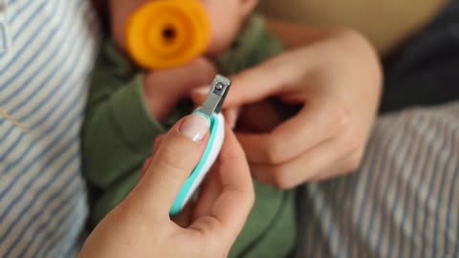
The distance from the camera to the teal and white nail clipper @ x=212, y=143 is 39.9 centimetres.
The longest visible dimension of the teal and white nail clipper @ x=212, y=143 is 7.8 centimetres.
